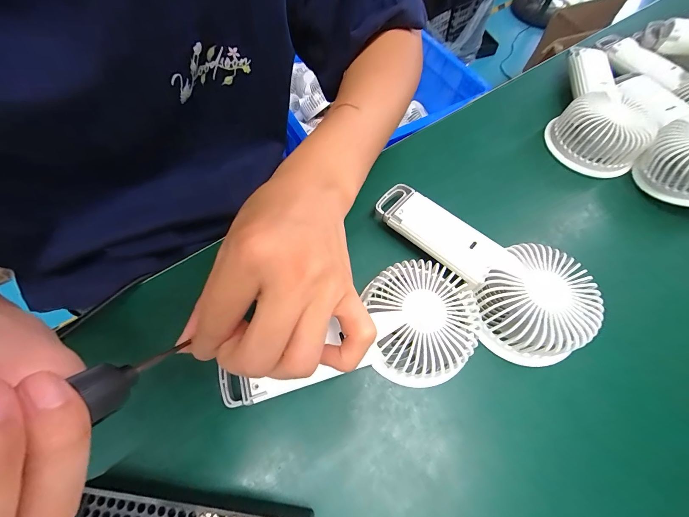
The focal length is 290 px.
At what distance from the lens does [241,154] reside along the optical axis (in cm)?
31.2

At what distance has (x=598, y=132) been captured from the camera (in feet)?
0.867

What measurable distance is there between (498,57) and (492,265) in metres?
1.766

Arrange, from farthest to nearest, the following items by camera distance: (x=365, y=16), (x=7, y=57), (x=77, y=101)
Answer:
(x=365, y=16) → (x=77, y=101) → (x=7, y=57)

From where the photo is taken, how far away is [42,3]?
15.7 cm

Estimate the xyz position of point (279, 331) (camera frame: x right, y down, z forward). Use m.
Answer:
(-0.030, 0.034, 0.138)

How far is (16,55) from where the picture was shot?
166 millimetres

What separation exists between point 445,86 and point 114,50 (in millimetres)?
668

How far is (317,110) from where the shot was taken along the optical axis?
0.671 metres

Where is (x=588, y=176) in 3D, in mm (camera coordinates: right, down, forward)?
(254, -86, 307)

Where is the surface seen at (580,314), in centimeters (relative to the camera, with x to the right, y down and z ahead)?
(15.5, 3.7, 19.3)

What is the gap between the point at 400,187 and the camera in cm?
26.4

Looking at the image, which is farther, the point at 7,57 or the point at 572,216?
the point at 572,216

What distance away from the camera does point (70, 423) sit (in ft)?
0.294

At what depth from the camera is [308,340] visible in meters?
0.147

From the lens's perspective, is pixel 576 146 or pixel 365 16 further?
pixel 576 146

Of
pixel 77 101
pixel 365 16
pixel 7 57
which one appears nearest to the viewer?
pixel 7 57

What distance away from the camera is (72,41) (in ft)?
0.573

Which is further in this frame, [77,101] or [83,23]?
[77,101]

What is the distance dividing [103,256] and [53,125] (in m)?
0.128

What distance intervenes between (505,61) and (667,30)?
1.450m

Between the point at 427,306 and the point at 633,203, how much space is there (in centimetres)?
26.6

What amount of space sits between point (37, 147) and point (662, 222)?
0.544 m
